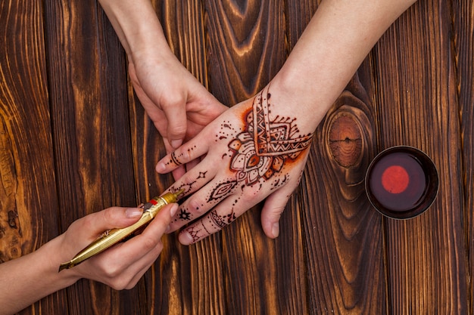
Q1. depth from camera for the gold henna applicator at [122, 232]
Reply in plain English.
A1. In this image, the depth of the gold henna applicator at [122, 232] is roughly 593 millimeters.

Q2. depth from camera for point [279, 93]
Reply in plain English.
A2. In this image, the depth of point [279, 93] is roughly 640 millimeters.

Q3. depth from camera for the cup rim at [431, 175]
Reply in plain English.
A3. In this image, the depth of the cup rim at [431, 175] is roughly 640 millimeters.

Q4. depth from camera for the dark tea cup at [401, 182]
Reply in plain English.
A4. In this image, the depth of the dark tea cup at [401, 182] is roughly 648 millimeters.

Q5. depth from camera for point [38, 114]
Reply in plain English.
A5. In this image, the depth of point [38, 114] is roughly 687 millimeters.

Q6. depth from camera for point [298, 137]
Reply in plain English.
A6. In this image, the depth of point [298, 137] is roughly 644 millimeters.

